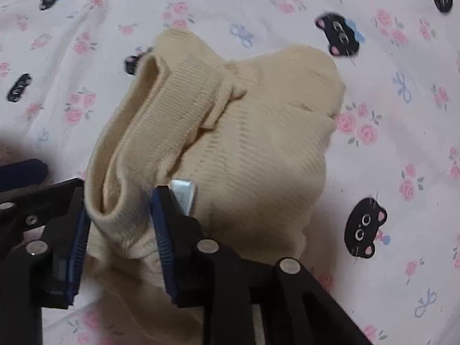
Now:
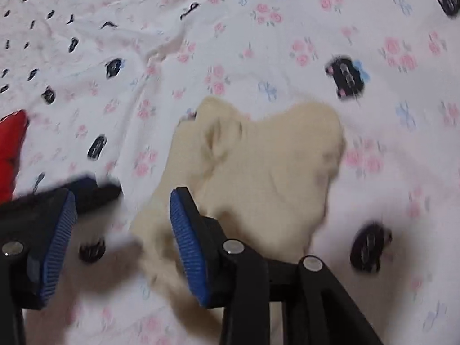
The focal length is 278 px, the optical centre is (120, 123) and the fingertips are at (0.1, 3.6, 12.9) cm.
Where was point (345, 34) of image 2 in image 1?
out of view
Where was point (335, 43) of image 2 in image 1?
[325, 0]
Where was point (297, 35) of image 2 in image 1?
out of view
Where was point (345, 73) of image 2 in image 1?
[338, 29]
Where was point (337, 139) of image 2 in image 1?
[339, 90]
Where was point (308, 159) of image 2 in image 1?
[307, 106]
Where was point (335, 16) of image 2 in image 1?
out of view
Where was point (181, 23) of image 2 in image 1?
out of view
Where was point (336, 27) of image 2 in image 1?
out of view
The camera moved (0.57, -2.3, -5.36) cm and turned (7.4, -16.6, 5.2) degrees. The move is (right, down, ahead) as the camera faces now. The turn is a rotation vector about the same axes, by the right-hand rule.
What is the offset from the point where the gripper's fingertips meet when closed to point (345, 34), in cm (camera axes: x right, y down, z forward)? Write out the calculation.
Same point in image 1: out of view, so can't triangulate
Depth ≈ 15.4 cm
Right of the camera ≈ 17.4 cm
Down from the camera ≈ -6.9 cm
Offset = (right, down, depth) - fingertips = (17.4, -6.9, 15.4) - (0.1, 3.6, 12.9) = (17.3, -10.5, 2.5) cm
Between the fingers? no
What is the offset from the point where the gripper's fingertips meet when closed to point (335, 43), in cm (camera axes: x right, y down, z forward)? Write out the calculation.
Same point in image 1: (325, 0)
Lens distortion: large, but it has little effect on this depth
Corrected for the turn = (325, 0) rotated by (-7.4, 16.6, -5.2) degrees = (452, -16)
Parallax in x = 452 - 335 = 117 px
Pixels from centre = 452 - 120 = 332 px
Depth = (focal length · move right - pixels from centre · move ahead) / parallax = (278 · 0.57 - 332 · (-5.36)) / 117 = (158.46 - (-1779.52)) / 117 = 1937.98 / 117 = 16.6 cm
Right of the camera ≈ 17.3 cm
Down from the camera ≈ -6.4 cm
Offset = (right, down, depth) - fingertips = (17.3, -6.4, 16.6) - (0.1, 3.6, 12.9) = (17.2, -10.0, 3.7) cm
Between the fingers? no
